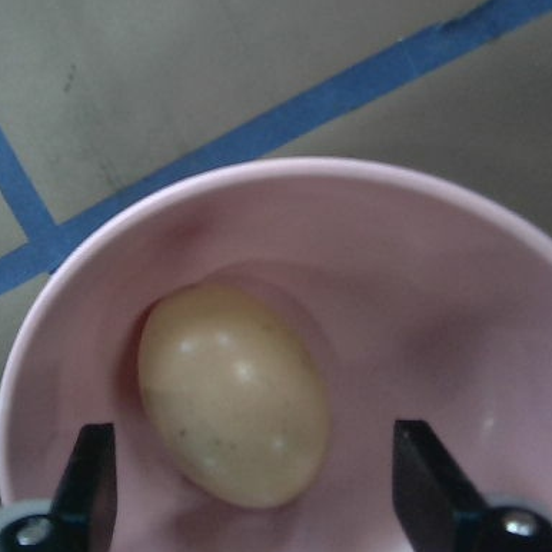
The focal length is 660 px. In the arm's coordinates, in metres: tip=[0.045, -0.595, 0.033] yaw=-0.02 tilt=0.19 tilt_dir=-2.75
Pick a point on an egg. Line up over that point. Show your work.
Egg: pixel (232, 389)
Going straight down, the gripper lands at: (251, 454)
Error right in the image ~ -0.004 m
Error up in the image ~ 0.018 m
Image right, in the arm's axes = (cos(yaw), sin(yaw)) = (cos(-0.02), sin(-0.02)) = (1.000, -0.020)
Image up, in the arm's axes = (-sin(yaw), cos(yaw)) = (0.020, 1.000)
Move = error right * image right + error up * image up = -0.004 * (1.000, -0.020) + 0.018 * (0.020, 1.000) = (-0.004, 0.018) m
New position = tip + move = (0.045, -0.595) + (-0.004, 0.018) = (0.041, -0.577) m
Length of the move = sqrt((-0.004)**2 + 0.018**2) = 0.018 m
Lined up to begin with (within 0.02 m)? 0.018 < 0.02, so yes
